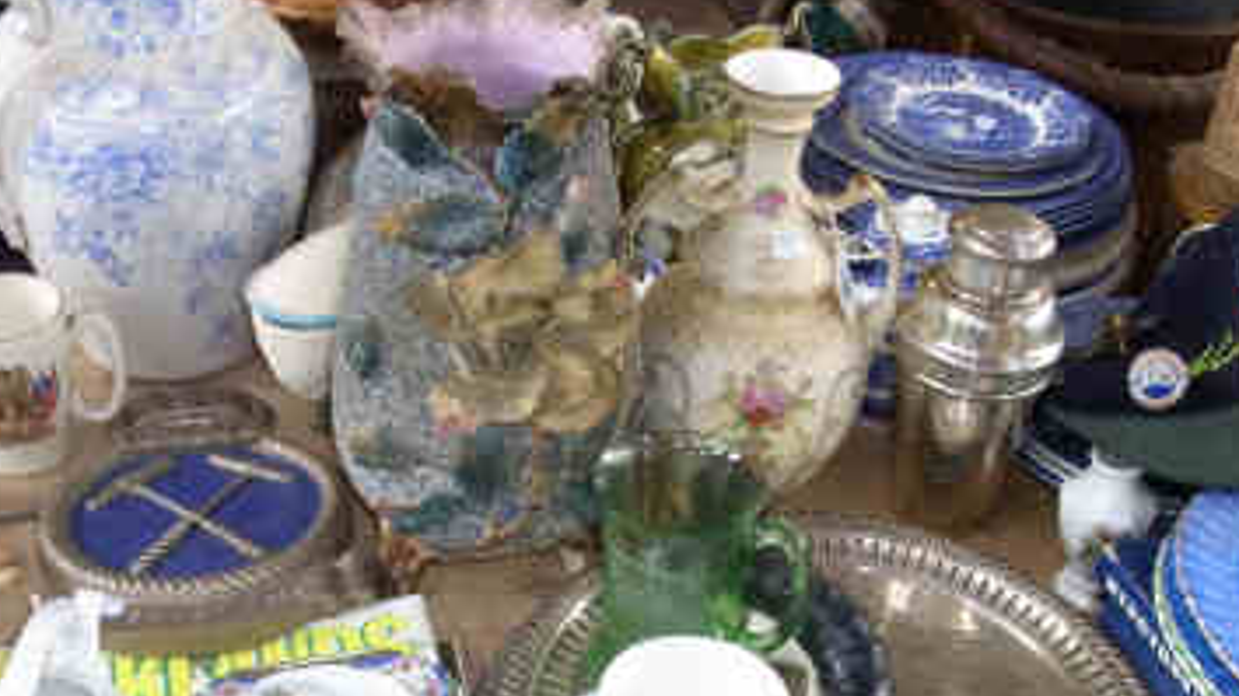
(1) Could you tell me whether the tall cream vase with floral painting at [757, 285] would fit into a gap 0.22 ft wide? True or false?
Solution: false
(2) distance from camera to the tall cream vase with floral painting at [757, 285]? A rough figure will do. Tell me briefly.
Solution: It's 4 ft away.
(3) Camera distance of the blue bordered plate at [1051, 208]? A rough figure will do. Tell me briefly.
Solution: 5 ft, roughly.
